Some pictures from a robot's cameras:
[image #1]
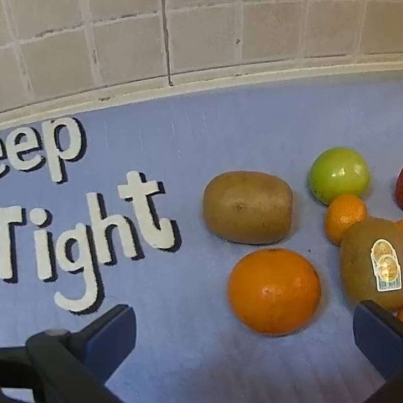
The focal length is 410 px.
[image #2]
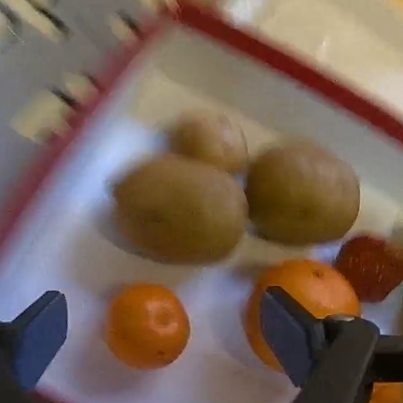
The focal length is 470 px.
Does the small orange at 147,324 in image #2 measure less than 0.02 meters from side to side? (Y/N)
N

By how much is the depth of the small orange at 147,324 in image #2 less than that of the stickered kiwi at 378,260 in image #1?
0.063 meters

